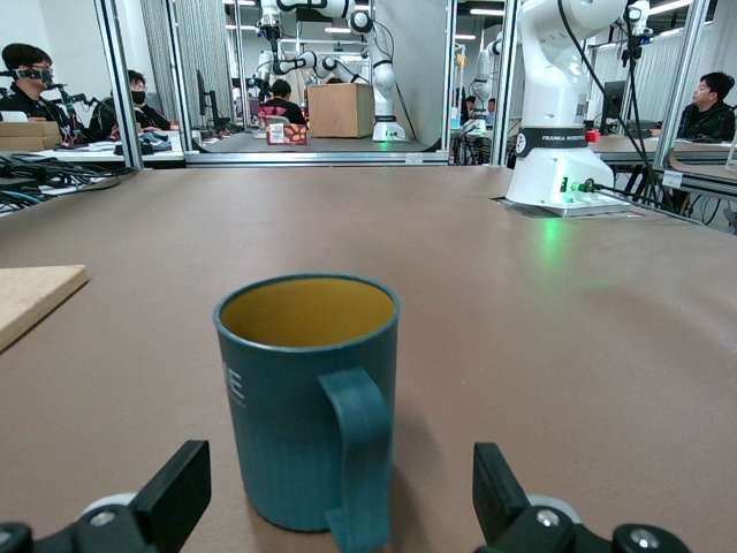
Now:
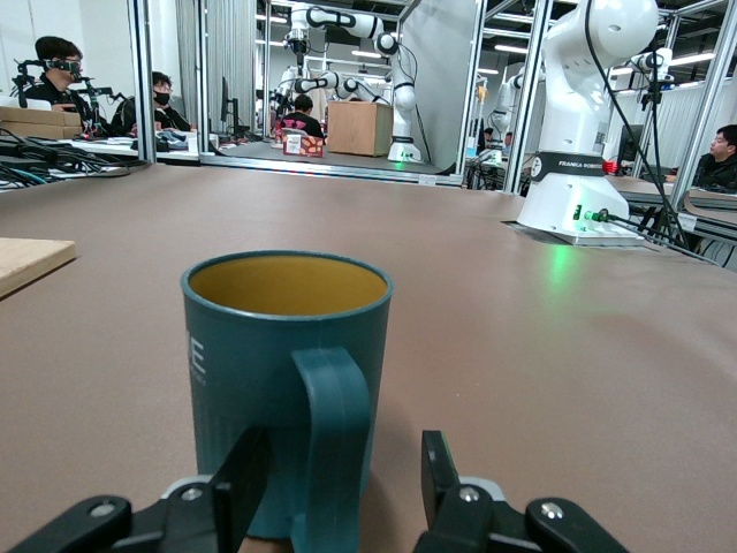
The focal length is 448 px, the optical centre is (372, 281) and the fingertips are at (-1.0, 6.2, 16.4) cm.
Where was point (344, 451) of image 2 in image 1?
[371, 457]
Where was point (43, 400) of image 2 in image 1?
[93, 424]
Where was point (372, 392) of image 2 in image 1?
[390, 402]
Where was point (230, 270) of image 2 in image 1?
[253, 298]
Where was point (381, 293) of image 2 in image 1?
[390, 312]
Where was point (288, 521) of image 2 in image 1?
[327, 515]
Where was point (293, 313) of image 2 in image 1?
[315, 343]
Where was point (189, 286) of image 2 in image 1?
[221, 322]
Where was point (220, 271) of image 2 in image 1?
[244, 301]
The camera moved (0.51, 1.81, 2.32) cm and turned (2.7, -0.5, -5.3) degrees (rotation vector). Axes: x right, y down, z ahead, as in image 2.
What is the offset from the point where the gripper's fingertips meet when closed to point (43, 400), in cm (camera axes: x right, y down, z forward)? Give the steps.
In image 1: (93, 424)
Lens distortion: small
Corrected for the turn = (93, 424) rotated by (-2.7, 0.5, 5.3) degrees = (81, 420)
Parallax in x = 81 - 43 = 38 px
Pixels from centre = 81 - 372 = -291 px
Depth = (focal length * move right - pixels from centre * move ahead) / parallax = (448 * 0.51 - (-291) * 2.32) / 38 = (228.48 - (-675.12)) / 38 = 903.6 / 38 = 23.8 cm
Right of the camera: about -17.7 cm
Down from the camera: about 6.4 cm
Offset = (right, down, depth) - fingertips = (-17.7, 6.4, 23.8) - (-1.0, 6.2, 16.4) = (-16.7, 0.2, 7.4) cm
Between the fingers? no
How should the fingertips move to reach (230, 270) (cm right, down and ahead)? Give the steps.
In image 1: (253, 298)
Lens distortion: small
Corrected for the turn = (253, 298) rotated by (-2.7, 0.5, 5.3) degrees = (255, 308)
Parallax in y = 308 - 270 = 38 px
Pixels from centre = 308 - 281 = 27 px
Depth = (focal length * move down - pixels from centre * move ahead) / parallax = (448 * 1.81 - 27 * 2.32) / 38 = (810.88 - 62.64) / 38 = 748.24 / 38 = 19.7 cm
Right of the camera = (x - centre x) * depth / focal length = (230 - 372) * 19.7 / 448 = -6.2 cm
Down from the camera = (y - centre y) * depth / focal length = (270 - 281) * 19.7 / 448 = -0.5 cm
Offset = (right, down, depth) - fingertips = (-6.2, -0.5, 19.7) - (-1.0, 6.2, 16.4) = (-5.2, -6.7, 3.3) cm
Between the fingers? no
